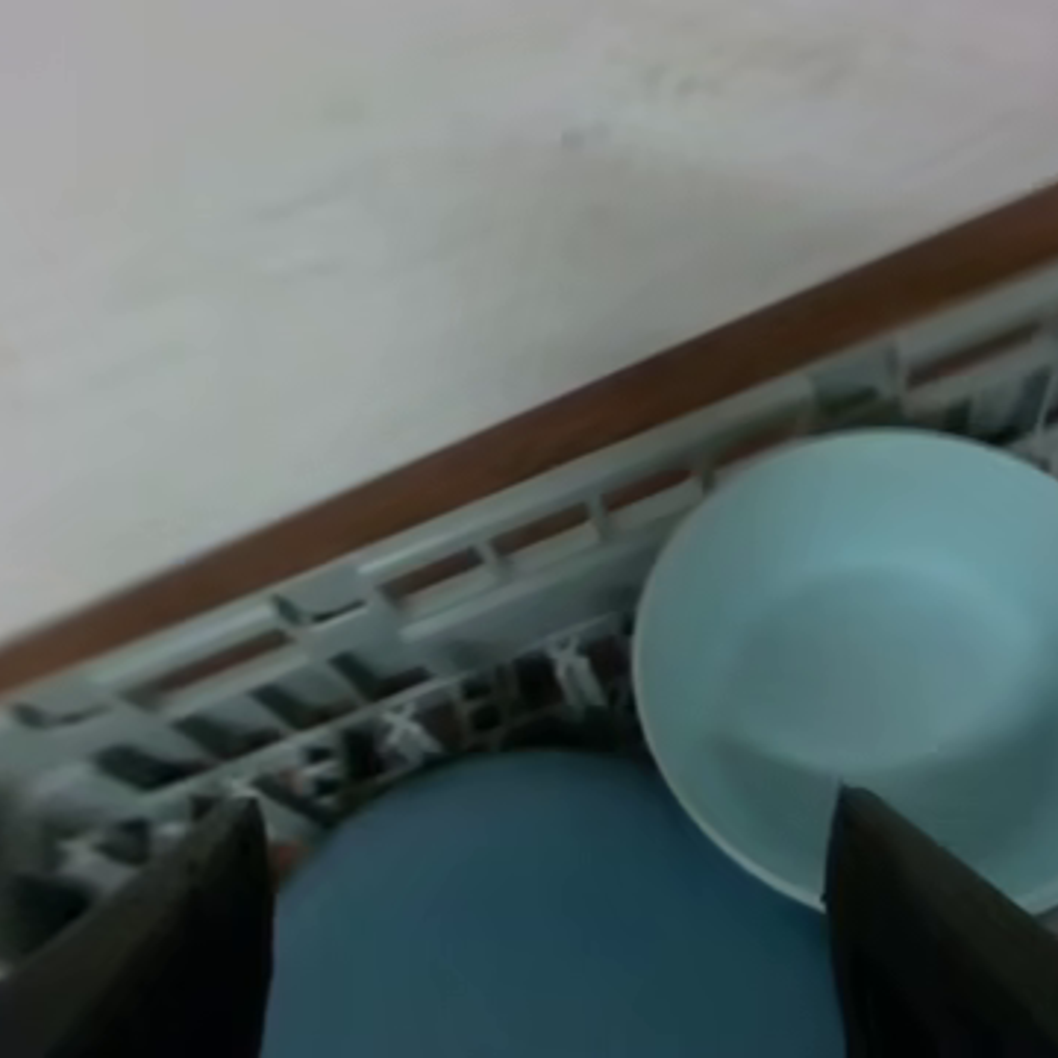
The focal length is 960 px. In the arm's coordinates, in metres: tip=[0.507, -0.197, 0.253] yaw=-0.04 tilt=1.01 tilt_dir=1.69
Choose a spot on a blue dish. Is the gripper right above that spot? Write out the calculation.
Blue dish: at (909, 645)
Where the gripper would land: (707, 1014)
Gap right in the picture ≈ 0.060 m
Gap up in the picture ≈ 0.090 m
Picture right, in the arm's axes = (cos(yaw), sin(yaw)) = (cos(-0.04), sin(-0.04)) = (0.999, -0.040)
Picture up, in the arm's axes = (-sin(yaw), cos(yaw)) = (0.040, 0.999)
Move = gap right × picture right + gap up × picture up = 0.060 × (0.999, -0.040) + 0.090 × (0.040, 0.999) = (0.064, 0.088) m
Goal = tip + move = (0.507, -0.197) + (0.064, 0.088) = (0.571, -0.109) m
Length of the move = √(0.064² + 0.088²) = 0.109 m
Lined up (within 0.02 m)? 0.109 ≥ 0.02, so no
